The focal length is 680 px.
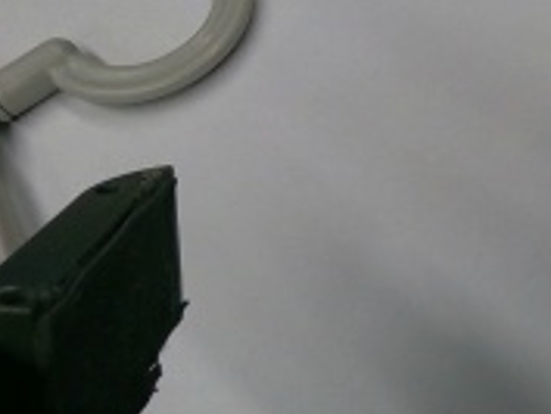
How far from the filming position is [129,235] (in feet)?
0.271

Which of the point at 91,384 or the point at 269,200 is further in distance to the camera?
the point at 269,200

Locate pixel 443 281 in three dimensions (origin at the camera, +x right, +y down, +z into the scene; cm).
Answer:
(3.8, 1.7, 15.1)

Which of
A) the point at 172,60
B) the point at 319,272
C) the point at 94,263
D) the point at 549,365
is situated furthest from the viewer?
the point at 172,60

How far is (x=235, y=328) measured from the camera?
0.159m

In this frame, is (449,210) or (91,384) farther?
(449,210)

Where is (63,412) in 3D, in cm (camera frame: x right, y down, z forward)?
(-2.0, 2.0, 7.0)

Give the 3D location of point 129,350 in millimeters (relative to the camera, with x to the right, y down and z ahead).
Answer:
(-17, 17, 84)

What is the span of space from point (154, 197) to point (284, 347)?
0.241 feet

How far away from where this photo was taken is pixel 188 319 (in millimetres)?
163

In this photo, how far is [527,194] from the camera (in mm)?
154

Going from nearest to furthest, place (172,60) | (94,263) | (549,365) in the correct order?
(94,263) < (549,365) < (172,60)

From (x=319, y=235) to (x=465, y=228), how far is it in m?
0.035

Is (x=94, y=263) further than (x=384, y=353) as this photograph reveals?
No

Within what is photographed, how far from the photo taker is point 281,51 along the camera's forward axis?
18.8cm

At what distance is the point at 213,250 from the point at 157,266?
0.077m

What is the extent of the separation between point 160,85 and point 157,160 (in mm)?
20

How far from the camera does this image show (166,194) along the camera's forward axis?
0.094 meters

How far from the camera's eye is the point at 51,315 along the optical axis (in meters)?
0.067

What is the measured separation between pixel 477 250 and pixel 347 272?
0.100ft

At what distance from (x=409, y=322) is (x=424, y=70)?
0.068 meters

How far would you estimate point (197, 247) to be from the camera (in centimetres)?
17.0

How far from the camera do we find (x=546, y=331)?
141 mm
